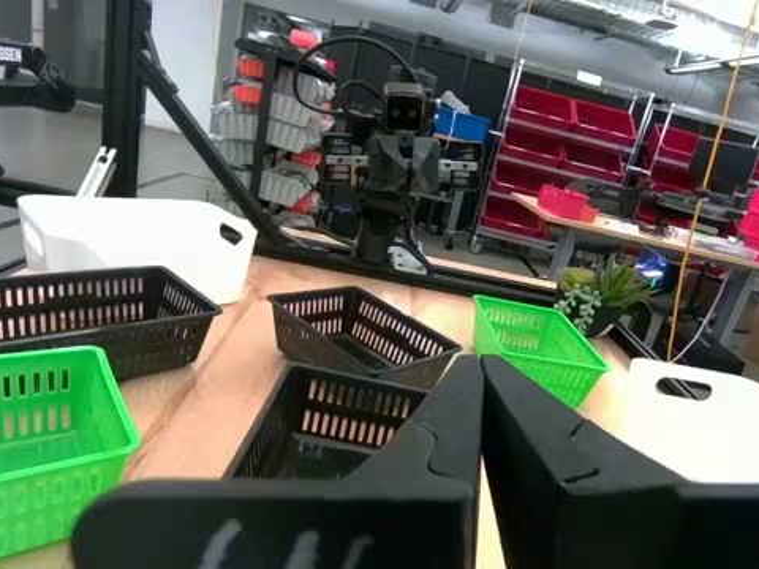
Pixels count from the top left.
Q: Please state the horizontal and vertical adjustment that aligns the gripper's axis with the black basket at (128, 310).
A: Move 27.5 cm left and 12.1 cm down.
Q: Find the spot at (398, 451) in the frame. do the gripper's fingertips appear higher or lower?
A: The gripper's fingertips are higher in the frame.
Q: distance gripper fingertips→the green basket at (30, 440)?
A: 32.0 cm away.
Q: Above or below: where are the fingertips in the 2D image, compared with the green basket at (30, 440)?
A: In the 2D image, the fingertips are above the green basket at (30, 440).
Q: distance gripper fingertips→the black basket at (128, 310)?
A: 43.7 cm away.
